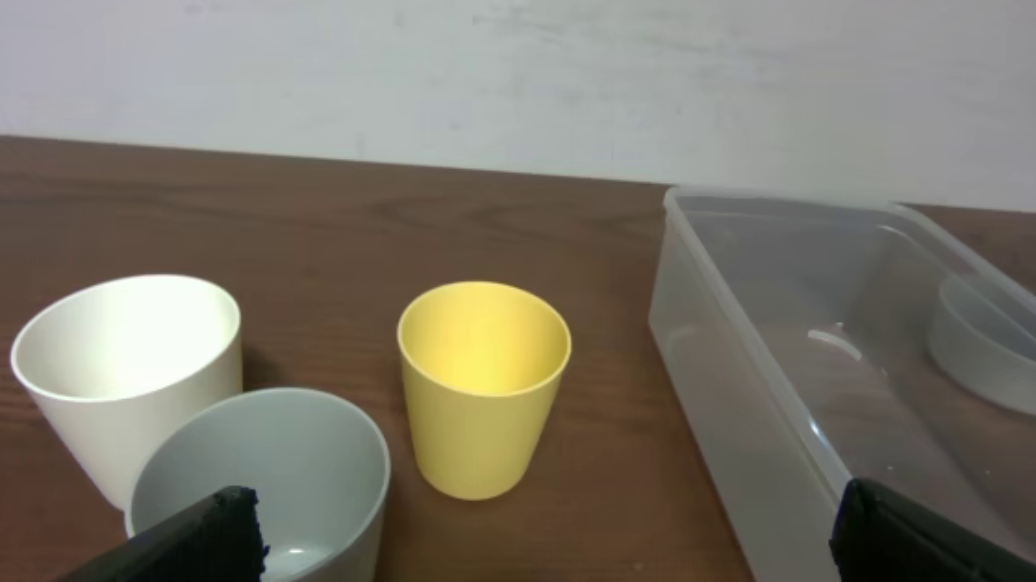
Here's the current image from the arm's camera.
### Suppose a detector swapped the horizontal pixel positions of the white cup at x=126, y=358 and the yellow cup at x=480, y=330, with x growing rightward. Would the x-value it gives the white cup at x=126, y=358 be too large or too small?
too large

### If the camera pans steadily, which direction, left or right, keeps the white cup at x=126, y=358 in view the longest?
left

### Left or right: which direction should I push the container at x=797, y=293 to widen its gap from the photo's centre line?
right

